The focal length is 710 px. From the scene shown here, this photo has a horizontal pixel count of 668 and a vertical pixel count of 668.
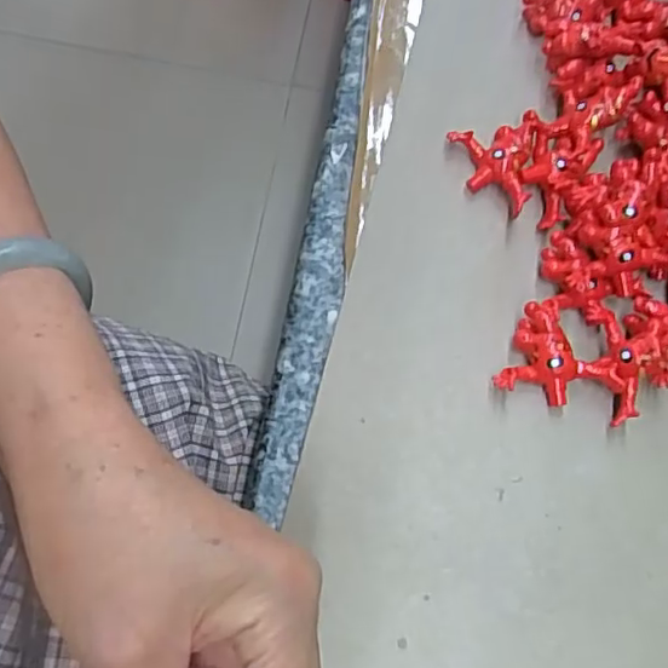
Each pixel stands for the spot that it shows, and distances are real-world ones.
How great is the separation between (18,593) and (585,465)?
0.735 ft

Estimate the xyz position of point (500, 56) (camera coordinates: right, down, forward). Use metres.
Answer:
(0.083, -0.138, 0.365)

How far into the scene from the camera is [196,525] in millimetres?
187

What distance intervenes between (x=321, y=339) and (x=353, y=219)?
0.191 feet

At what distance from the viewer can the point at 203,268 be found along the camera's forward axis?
4.574 ft

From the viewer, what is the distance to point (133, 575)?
177mm

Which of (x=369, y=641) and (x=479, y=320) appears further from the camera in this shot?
(x=479, y=320)

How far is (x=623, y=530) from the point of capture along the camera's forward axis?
279 mm

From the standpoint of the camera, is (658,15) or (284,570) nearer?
(284,570)

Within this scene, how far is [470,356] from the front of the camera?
30.0 centimetres

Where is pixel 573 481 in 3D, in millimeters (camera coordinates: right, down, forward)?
(95, 59, 283)

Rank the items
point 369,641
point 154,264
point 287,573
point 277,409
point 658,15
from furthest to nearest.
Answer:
point 154,264
point 658,15
point 277,409
point 369,641
point 287,573

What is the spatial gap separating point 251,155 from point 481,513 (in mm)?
1134

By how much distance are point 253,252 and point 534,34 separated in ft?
3.362

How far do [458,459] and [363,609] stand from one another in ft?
0.226

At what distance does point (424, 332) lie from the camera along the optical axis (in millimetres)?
300

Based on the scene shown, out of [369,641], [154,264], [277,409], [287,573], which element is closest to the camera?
[287,573]

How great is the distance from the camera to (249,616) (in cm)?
17.9

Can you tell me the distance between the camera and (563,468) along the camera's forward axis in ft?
0.934

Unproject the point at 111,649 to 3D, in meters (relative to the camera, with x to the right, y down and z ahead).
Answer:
(-0.055, 0.079, 0.172)

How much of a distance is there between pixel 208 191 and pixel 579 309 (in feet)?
3.708

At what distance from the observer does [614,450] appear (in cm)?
29.1

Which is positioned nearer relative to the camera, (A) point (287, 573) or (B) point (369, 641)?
(A) point (287, 573)
